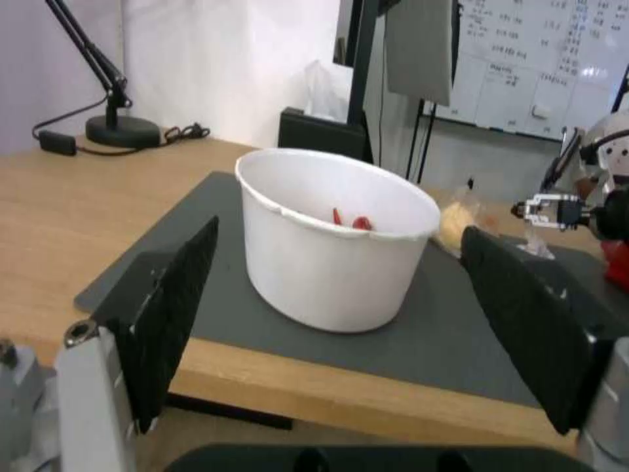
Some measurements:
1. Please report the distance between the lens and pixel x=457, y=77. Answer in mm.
2776
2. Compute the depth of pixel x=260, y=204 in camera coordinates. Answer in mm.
280
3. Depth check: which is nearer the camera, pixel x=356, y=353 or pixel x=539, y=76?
pixel x=356, y=353
